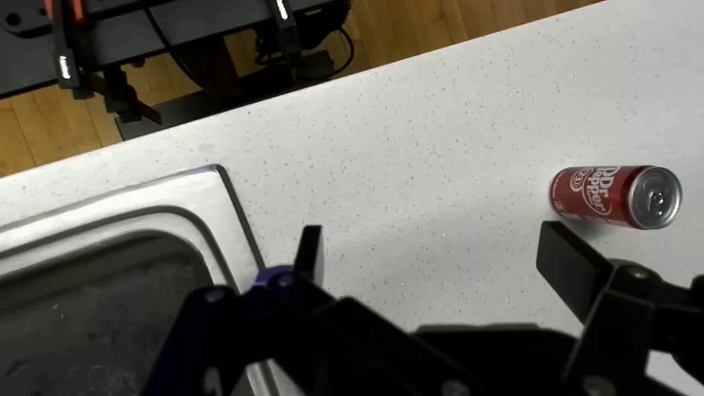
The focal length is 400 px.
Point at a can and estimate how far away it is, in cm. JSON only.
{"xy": [597, 196], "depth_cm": 38.6}
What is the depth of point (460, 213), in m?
0.431
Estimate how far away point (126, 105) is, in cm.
41.7
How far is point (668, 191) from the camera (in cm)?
35.7
